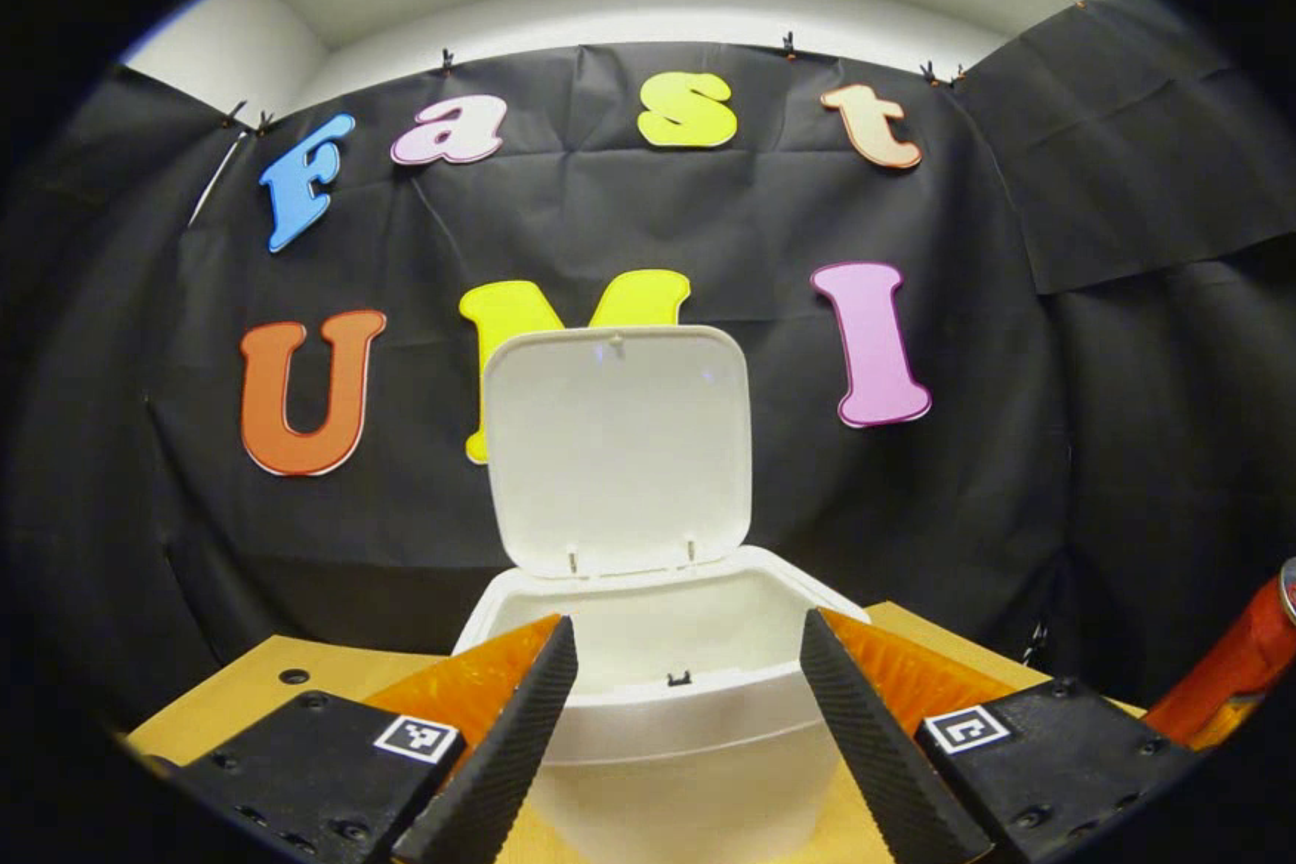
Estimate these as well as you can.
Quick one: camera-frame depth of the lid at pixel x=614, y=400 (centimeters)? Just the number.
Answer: 31.0
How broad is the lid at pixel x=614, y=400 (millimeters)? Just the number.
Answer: 181
